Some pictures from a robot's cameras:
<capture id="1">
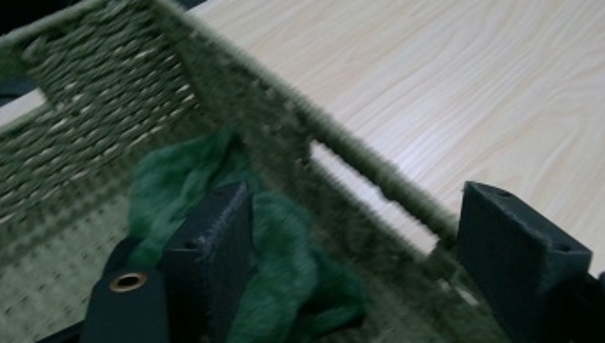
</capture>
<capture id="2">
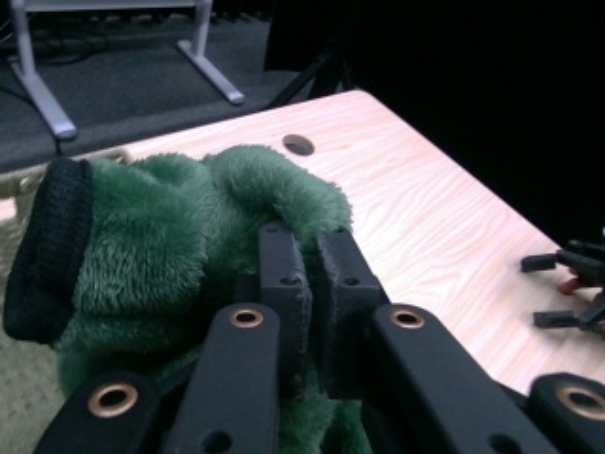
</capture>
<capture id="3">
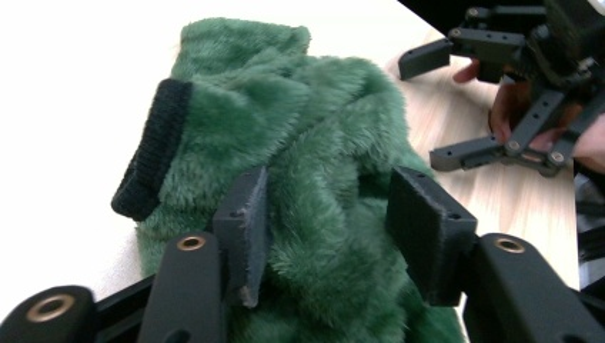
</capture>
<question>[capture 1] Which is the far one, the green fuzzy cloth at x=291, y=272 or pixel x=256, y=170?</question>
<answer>pixel x=256, y=170</answer>
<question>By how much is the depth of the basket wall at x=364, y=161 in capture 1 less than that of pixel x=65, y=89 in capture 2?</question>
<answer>131.3 centimetres</answer>
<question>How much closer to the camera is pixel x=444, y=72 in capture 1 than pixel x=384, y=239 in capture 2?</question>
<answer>18.7 centimetres</answer>
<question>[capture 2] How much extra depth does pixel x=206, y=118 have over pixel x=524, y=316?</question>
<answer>roughly 110.1 centimetres</answer>
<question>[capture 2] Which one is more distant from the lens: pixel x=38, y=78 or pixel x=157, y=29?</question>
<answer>pixel x=157, y=29</answer>
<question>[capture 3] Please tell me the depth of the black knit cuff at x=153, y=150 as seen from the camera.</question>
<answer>roughly 9.5 centimetres</answer>
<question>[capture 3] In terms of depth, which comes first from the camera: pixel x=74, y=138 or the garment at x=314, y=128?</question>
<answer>the garment at x=314, y=128</answer>
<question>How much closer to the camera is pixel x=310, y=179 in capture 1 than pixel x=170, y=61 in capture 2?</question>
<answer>159.5 centimetres</answer>
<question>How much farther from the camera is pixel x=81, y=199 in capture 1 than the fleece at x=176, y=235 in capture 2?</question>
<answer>17.9 centimetres</answer>
